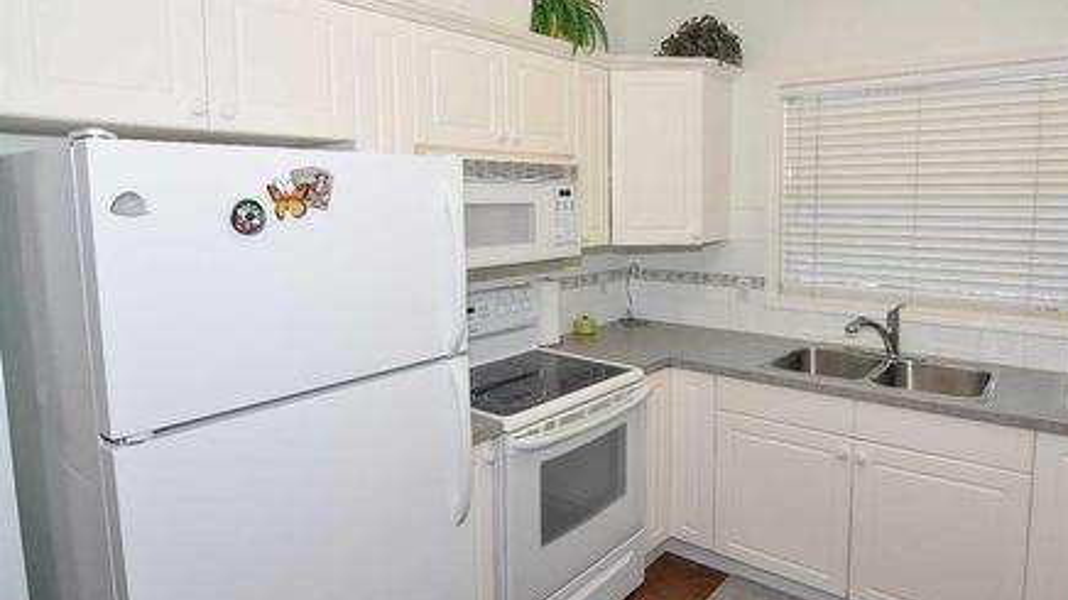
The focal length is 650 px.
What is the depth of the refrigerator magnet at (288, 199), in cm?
126.7
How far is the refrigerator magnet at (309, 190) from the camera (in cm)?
131.5
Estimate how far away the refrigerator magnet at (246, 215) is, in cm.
120.4
